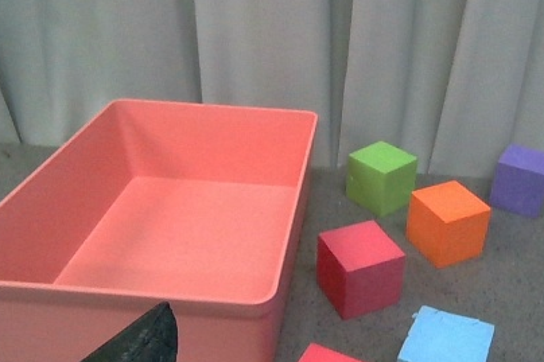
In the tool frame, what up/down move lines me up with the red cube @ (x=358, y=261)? 195 millimeters down
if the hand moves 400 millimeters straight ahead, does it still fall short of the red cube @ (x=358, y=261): no
